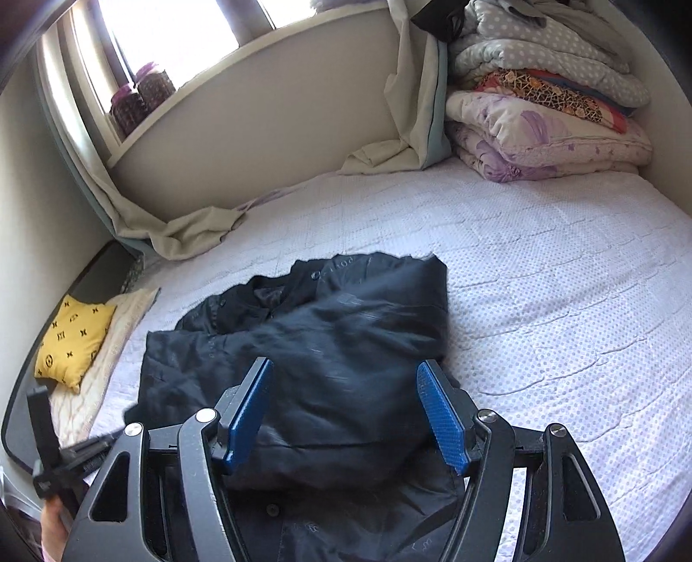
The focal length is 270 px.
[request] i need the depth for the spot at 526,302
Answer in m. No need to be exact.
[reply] About 0.26 m
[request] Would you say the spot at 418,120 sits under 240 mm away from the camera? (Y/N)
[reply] N
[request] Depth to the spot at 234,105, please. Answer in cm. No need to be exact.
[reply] About 65 cm
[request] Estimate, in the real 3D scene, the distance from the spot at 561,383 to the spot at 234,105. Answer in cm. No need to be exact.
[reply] About 101 cm
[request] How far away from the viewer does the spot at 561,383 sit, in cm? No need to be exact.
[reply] About 18 cm
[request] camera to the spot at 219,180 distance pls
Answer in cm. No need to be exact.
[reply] About 83 cm
